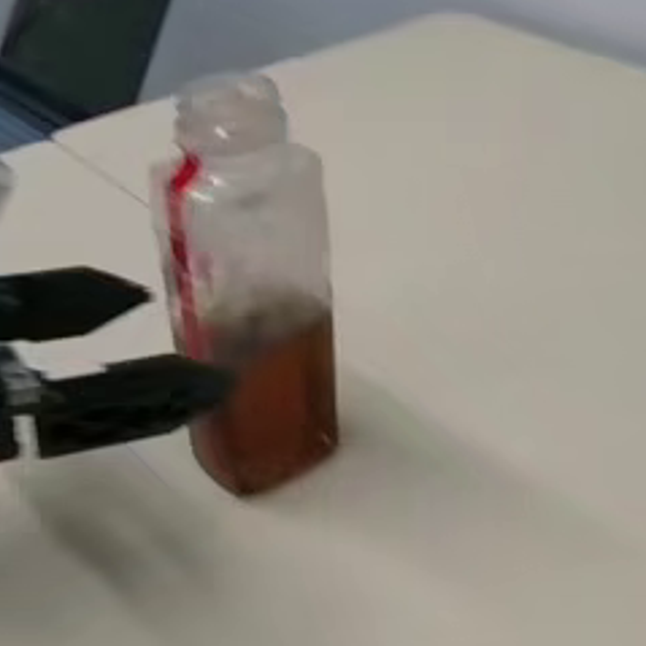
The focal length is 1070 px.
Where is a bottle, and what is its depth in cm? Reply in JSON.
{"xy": [241, 204], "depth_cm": 34.7}
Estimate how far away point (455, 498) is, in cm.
39.7
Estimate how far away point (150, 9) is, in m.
1.08
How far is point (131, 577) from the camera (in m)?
0.38
